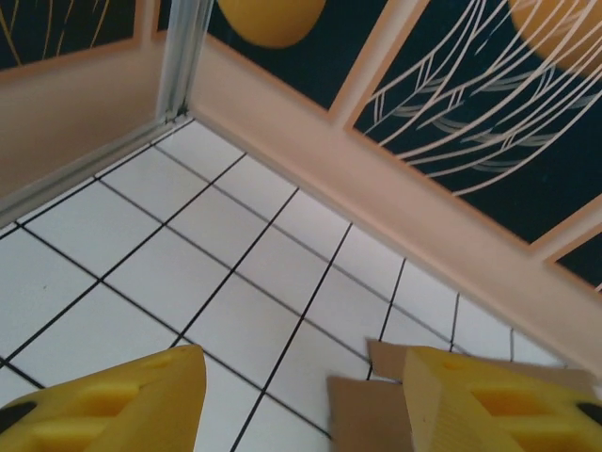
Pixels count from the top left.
(1) As seen from the wrist camera, should the white tile @ <95, 226> be pushed left or right so that it lines up with the gripper?
Solution: right
(2) Is the gripper positioned left of the cardboard @ <371, 419>? True or false?
Solution: True
(3) Down or up: in the picture, where is the cardboard @ <371, 419> compared with the white tile @ <95, 226>?
Solution: down
